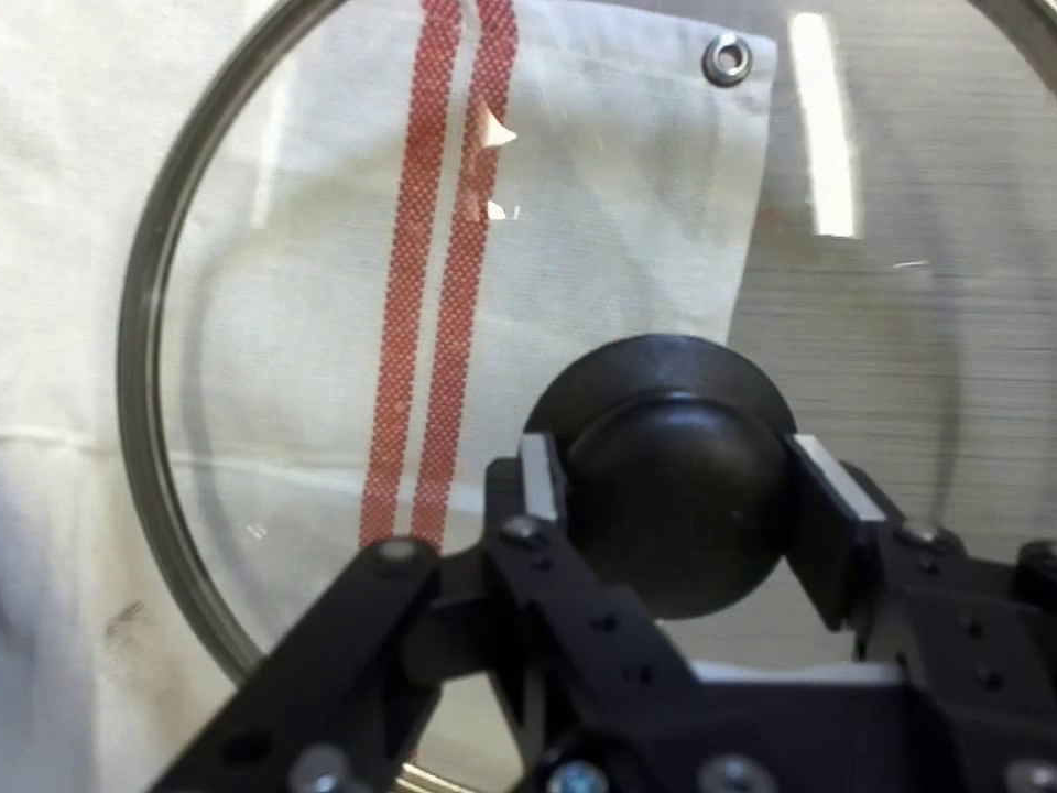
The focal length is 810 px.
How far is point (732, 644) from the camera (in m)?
0.248
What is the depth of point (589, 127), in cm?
20.7
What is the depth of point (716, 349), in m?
0.167
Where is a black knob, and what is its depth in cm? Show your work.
Position in the image: (674, 508)
Opposite edges: (626, 339), (731, 604)
Apparent size = √((731 − 626)² + (604 − 339)²) = 285 px
True size ≈ 5.6 cm
Distance from the camera = focal length × true size / apparent size = 810 × 5.6 / 285 = 15.9 cm
